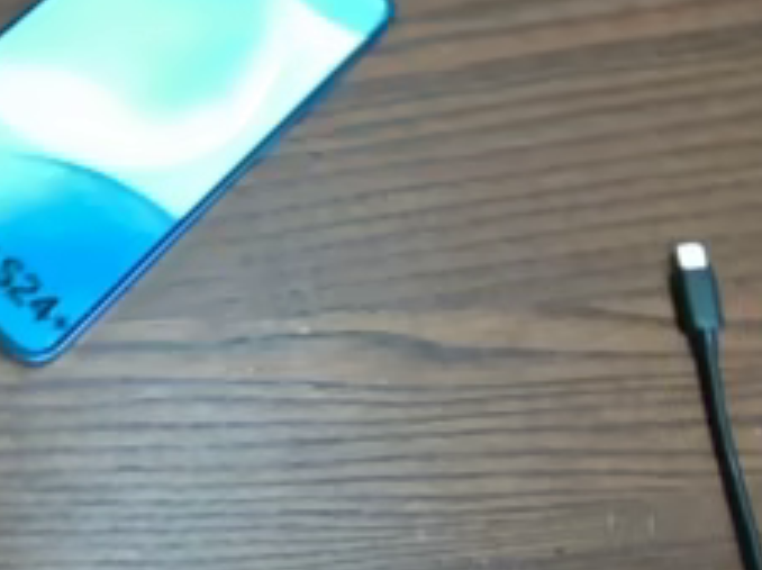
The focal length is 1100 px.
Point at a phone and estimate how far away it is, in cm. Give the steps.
Position in the image: (85, 133)
Edge pixels: (32, 10), (216, 194)
Span in pixels = √((216 - 32)² + (194 - 10)²) = 260 px
True span ≈ 7.2 cm
Distance = focal length · true span / span in pixels = 1100 · 7.2 / 260 = 30.5 cm
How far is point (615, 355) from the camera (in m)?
0.328
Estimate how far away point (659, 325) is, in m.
0.333
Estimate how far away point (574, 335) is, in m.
0.326
